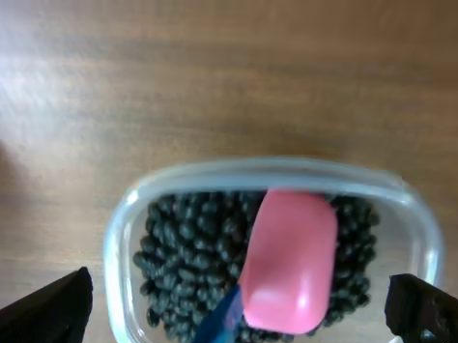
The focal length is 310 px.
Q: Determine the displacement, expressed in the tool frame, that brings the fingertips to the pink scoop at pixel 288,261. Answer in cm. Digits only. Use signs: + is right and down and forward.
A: (2.1, 2.7, 4.5)
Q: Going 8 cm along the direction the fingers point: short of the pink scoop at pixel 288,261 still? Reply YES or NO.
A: NO
